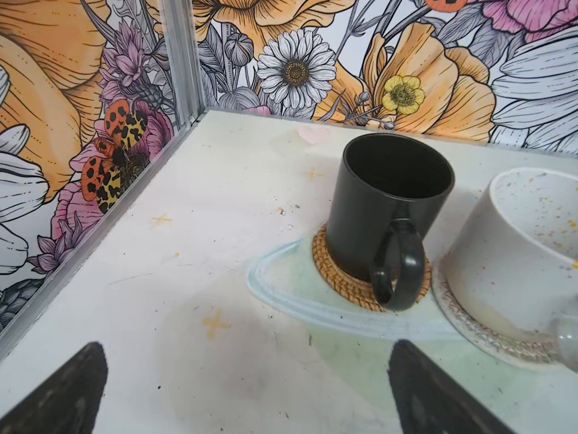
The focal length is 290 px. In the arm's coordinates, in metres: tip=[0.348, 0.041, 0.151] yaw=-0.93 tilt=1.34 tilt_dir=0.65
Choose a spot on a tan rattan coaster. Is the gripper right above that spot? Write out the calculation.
Tan rattan coaster: pixel (353, 288)
Spot straight below the gripper: below the image
Offset right in the image ≈ 0.091 m
Offset up in the image ≈ 0.108 m
Image right, in the arm's axes = (cos(yaw), sin(yaw)) = (cos(-0.93), sin(-0.93)) = (0.598, -0.802)
Image up, in the arm's axes = (-sin(yaw), cos(yaw)) = (0.802, 0.598)
Move = offset right * image right + offset up * image up = 0.091 * (0.598, -0.802) + 0.108 * (0.802, 0.598) = (0.141, -0.008) m
New position = tip + move = (0.348, 0.041) + (0.141, -0.008) = (0.489, 0.033) m
Distance to move = sqrt(0.141^2 + (-0.008)^2) = 0.141 m
Lined up (within 0.02 m)? 0.141 >= 0.02, so no
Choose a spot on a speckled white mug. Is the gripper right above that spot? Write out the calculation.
Speckled white mug: pixel (526, 263)
Spot straight below the gripper: below the image
Offset right in the image ≈ 0.169 m
Offset up in the image ≈ 0.070 m
Image right, in the arm's axes = (cos(yaw), sin(yaw)) = (cos(-0.93), sin(-0.93)) = (0.598, -0.802)
Image up, in the arm's axes = (-sin(yaw), cos(yaw)) = (0.802, 0.598)
Move = offset right * image right + offset up * image up = 0.169 * (0.598, -0.802) + 0.070 * (0.802, 0.598) = (0.157, -0.094) m
New position = tip + move = (0.348, 0.041) + (0.157, -0.094) = (0.505, -0.053) m
Distance to move = sqrt(0.157^2 + (-0.094)^2) = 0.183 m
Lined up (within 0.02 m)? 0.183 >= 0.02, so no
